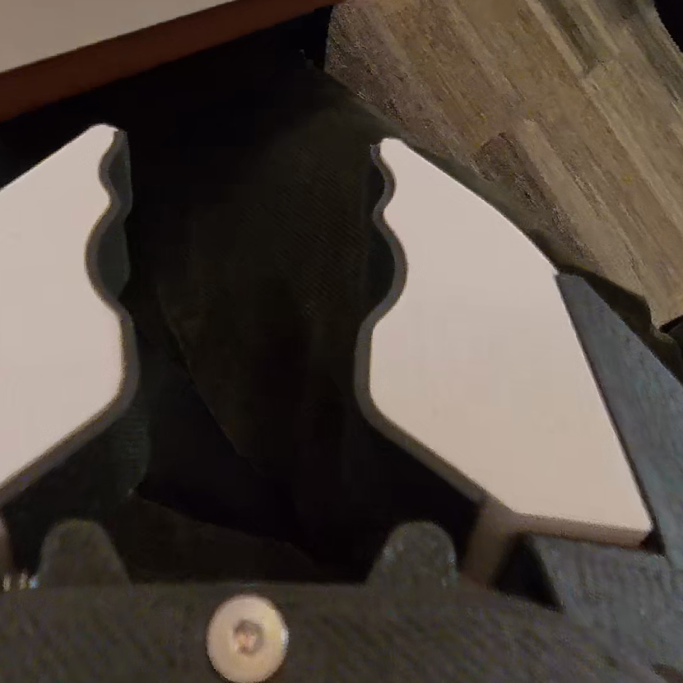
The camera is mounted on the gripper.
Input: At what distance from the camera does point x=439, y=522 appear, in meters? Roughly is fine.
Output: Maybe 0.08 meters.
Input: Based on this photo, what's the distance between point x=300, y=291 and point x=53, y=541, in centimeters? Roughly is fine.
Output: Roughly 22 centimeters.
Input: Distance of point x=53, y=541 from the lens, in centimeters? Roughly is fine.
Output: Estimated at 6 centimeters.
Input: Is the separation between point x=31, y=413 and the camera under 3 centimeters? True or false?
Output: false
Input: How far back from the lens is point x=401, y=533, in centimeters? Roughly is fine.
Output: Roughly 7 centimeters.
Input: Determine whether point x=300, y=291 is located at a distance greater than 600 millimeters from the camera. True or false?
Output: false
